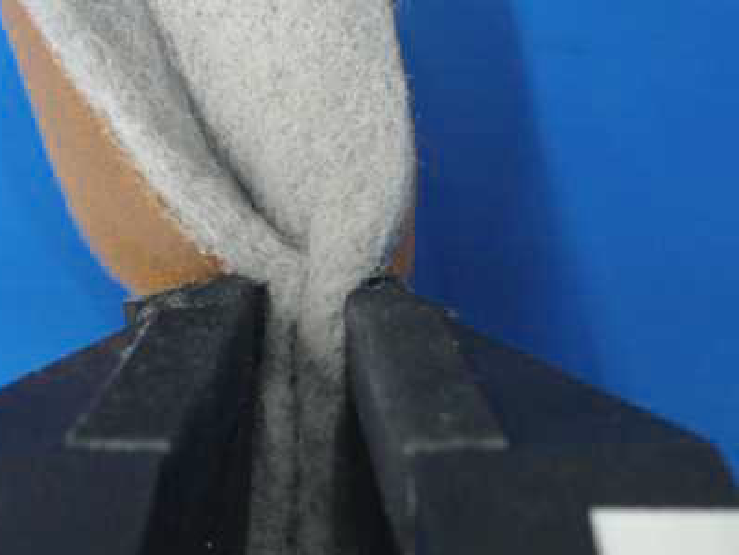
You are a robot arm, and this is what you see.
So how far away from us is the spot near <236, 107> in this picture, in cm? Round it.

The spot near <236, 107> sits about 16 cm away.

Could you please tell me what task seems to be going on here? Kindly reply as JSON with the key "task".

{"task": "gripping a soft, folded item between two jaws"}

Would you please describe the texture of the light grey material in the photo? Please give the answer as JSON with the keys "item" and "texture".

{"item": "light grey material", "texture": "fuzzy and felt-like"}

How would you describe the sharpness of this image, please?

Somewhat soft and blurry

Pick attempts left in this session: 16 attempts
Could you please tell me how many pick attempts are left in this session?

There are 16 attempts left in this session.

